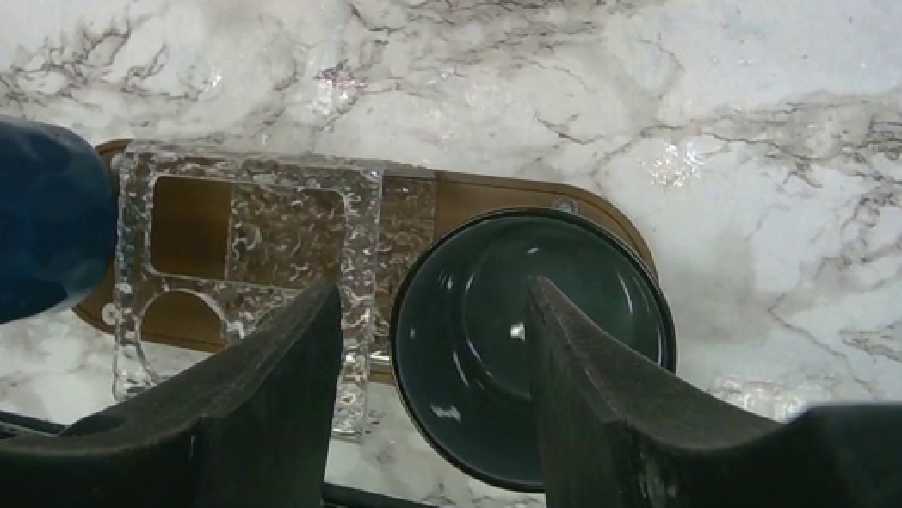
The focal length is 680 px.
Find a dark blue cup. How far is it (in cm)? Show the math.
Location: (7, 198)
Endpoints: (9, 119), (9, 321)
Size in the image = 321 - 119 = 202 px
Actual size: about 7.7 cm
Depth = focal length * actual size / size in the image = 680 * 7.7 / 202 = 25.9 cm
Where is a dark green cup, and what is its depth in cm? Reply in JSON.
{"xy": [458, 319], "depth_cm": 27.5}
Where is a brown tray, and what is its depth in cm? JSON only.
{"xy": [190, 207], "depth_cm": 33.1}
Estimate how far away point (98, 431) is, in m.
0.069
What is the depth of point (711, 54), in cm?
30.9
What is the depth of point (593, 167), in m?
0.321
